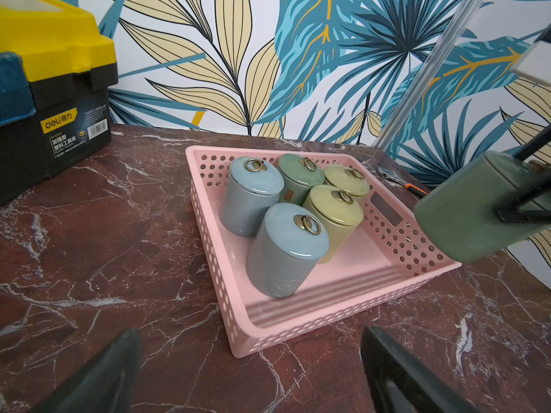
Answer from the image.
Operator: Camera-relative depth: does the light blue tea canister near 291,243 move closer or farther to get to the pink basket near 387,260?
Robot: Farther.
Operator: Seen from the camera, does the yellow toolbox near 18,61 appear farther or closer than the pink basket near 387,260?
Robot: Closer.
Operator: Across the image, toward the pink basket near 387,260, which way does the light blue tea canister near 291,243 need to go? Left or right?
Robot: Right.
